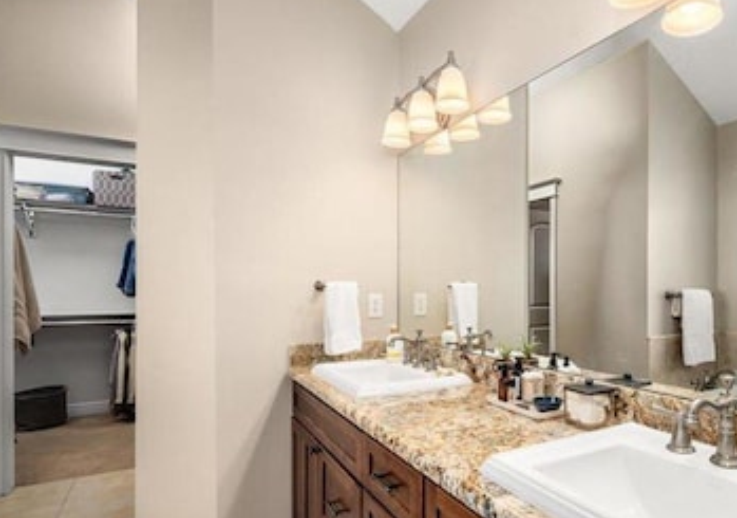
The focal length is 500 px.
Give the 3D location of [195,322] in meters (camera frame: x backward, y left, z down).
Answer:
(-2.12, 0.65, 0.27)

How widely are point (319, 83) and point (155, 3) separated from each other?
66 cm

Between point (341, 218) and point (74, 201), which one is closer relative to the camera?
point (341, 218)

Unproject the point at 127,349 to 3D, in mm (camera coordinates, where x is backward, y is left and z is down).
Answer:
(-4628, 1961, 820)

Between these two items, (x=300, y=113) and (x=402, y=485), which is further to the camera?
(x=300, y=113)

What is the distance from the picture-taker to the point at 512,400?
1.44 meters

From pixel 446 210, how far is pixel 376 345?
735 mm

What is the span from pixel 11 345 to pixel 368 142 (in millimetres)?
2320

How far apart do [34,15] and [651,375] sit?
3.74 metres

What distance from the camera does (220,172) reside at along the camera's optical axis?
2153 mm

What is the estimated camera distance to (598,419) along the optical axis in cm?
115

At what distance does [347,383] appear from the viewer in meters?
1.65

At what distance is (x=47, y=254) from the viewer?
493cm

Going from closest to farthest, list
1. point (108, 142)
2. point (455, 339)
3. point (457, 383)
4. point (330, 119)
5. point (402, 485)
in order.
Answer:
point (402, 485)
point (457, 383)
point (455, 339)
point (330, 119)
point (108, 142)

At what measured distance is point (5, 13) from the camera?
3317 mm

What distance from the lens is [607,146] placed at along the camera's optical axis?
1393 millimetres

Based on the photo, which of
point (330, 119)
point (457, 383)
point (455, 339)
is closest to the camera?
point (457, 383)

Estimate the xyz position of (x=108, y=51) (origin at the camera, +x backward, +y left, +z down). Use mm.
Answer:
(-3577, 1503, -1213)

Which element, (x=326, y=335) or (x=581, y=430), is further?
(x=326, y=335)

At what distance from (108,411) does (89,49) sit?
3025 millimetres

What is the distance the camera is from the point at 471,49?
6.73 ft

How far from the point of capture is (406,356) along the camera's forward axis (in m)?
2.29

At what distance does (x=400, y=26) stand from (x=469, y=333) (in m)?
1.57
